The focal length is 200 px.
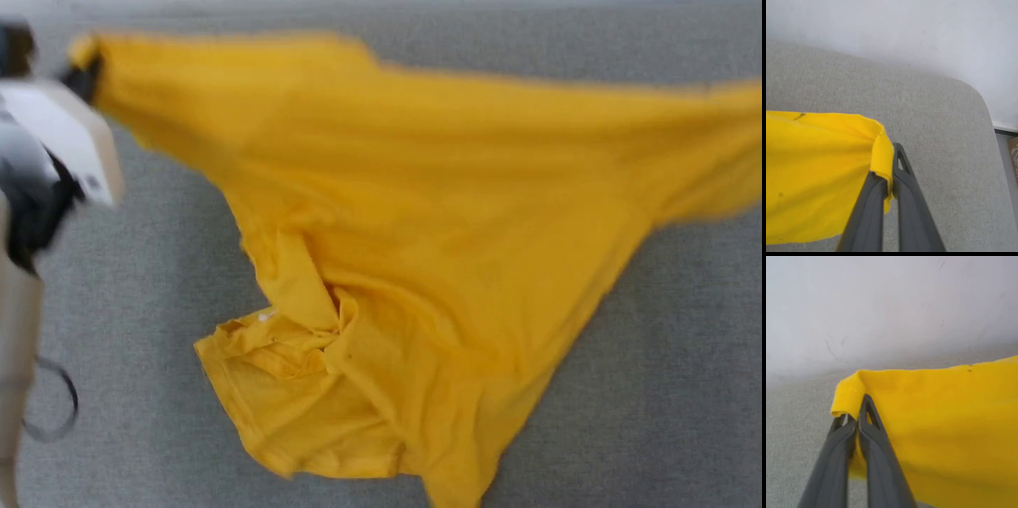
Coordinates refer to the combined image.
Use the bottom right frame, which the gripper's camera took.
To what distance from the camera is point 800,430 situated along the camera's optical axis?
287mm

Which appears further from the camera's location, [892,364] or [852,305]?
[892,364]

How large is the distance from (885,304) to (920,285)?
0.07 m

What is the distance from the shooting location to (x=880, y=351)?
0.47 m

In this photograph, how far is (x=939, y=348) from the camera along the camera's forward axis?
1.644 ft

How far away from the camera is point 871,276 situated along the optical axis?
0.33 metres

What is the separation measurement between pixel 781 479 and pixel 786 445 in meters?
0.05

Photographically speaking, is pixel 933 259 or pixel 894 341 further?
pixel 894 341

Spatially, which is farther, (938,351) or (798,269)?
(938,351)

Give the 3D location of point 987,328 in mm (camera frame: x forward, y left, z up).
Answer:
(479, -219, 124)

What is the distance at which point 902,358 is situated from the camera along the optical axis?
50.4 cm

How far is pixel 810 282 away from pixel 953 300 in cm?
27.6

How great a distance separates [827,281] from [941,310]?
0.23 metres

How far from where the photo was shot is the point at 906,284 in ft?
1.18

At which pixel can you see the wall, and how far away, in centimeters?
(768, 293), 31.4 centimeters

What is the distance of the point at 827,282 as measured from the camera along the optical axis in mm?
324

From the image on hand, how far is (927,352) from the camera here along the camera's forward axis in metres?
0.50

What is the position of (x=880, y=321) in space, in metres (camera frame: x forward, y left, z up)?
(0.409, 0.024, 0.127)
